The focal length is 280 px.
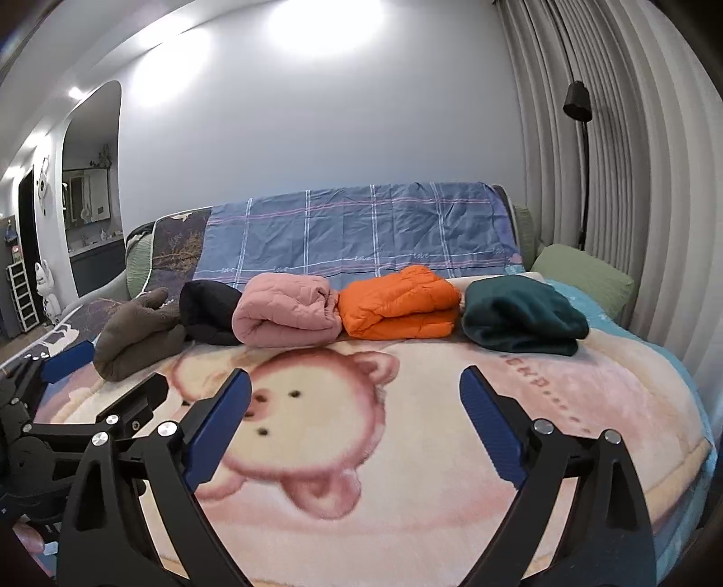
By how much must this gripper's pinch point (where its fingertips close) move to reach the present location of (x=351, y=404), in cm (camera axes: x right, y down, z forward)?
(-1.1, 12.1, 25.0)

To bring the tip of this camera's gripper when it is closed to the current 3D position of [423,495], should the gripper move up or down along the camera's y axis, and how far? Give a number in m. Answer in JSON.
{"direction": "down", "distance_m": 0.172}

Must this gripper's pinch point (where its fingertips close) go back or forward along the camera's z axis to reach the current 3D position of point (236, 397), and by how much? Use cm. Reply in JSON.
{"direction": "back", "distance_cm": 3.0}

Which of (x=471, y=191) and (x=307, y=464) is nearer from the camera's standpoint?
(x=307, y=464)

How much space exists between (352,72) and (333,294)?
134.8 cm

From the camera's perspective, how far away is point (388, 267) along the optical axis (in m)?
1.147

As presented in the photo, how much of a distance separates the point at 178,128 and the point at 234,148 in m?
0.499

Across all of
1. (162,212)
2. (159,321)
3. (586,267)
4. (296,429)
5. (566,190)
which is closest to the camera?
(296,429)

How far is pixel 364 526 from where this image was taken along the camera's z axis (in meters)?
0.202

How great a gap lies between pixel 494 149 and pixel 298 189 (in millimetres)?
1143

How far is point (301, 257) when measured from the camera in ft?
3.942

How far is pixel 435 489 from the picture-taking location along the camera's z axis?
0.762 ft

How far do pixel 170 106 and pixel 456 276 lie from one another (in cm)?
203.2

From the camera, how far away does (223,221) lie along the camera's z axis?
125.5 cm

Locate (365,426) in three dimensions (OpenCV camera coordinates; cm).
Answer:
(1.0, 17.3, 33.6)

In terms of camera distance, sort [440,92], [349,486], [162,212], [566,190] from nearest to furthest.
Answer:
[349,486] < [566,190] < [440,92] < [162,212]

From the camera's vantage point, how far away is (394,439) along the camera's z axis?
31.0 cm

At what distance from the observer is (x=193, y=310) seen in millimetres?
527

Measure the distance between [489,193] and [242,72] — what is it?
1.599 meters

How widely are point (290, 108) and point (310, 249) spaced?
84.2 centimetres

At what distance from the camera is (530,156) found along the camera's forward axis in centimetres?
126.8

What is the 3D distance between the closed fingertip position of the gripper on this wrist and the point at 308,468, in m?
0.230

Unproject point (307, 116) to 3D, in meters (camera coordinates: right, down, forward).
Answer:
(-0.273, -0.968, 1.264)

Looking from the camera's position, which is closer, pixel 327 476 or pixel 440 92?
pixel 327 476

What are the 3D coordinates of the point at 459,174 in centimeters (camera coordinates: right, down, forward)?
(55.5, -66.1, 134.8)

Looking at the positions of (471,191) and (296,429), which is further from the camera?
(471,191)

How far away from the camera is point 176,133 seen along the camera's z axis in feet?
4.117
